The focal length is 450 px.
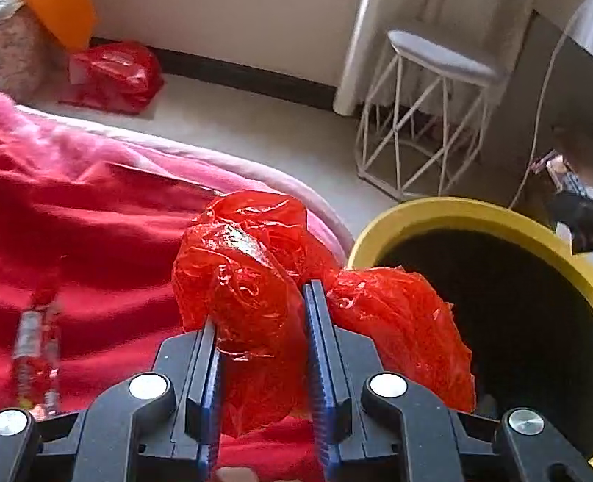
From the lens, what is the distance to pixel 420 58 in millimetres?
1010

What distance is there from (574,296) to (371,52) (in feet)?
3.284

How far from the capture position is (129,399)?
0.072 metres

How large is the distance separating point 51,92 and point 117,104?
0.258 metres

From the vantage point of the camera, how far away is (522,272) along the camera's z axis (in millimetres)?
396

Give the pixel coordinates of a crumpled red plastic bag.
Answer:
[252, 283]

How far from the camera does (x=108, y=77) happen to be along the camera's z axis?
4.254 feet

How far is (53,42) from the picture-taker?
4.147ft

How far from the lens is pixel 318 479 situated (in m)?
0.216

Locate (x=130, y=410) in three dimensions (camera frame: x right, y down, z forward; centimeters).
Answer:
(-2.7, 2.9, 6.9)

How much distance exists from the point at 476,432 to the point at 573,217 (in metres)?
0.184

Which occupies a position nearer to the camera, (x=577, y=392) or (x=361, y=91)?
(x=577, y=392)

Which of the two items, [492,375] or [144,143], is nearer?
[144,143]

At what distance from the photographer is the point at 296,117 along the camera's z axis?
1.498 m

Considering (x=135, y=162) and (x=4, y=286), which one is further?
(x=135, y=162)

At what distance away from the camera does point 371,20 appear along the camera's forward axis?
110.8 cm

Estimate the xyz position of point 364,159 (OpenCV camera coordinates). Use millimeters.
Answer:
(197, -233, 1290)

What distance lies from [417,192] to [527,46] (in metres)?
0.602
